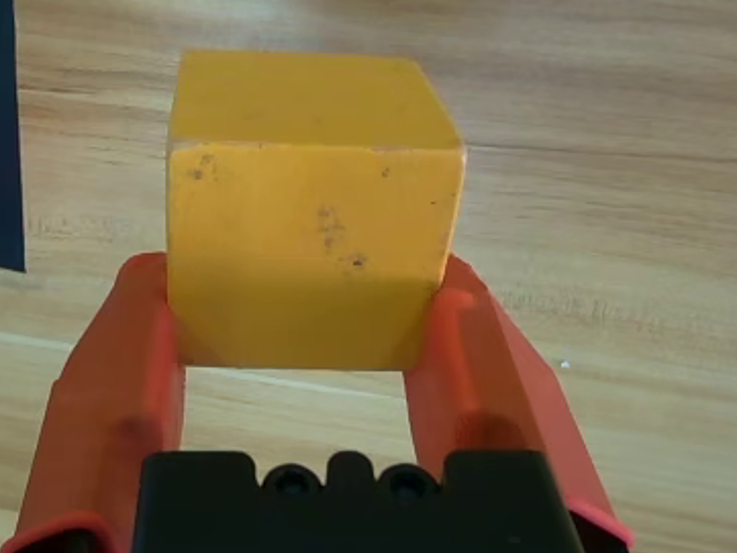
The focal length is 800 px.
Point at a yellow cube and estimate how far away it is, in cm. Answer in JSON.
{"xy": [315, 166], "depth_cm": 11.6}
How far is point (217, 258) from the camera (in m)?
0.124
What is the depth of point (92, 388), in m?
0.107
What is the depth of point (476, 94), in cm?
23.1
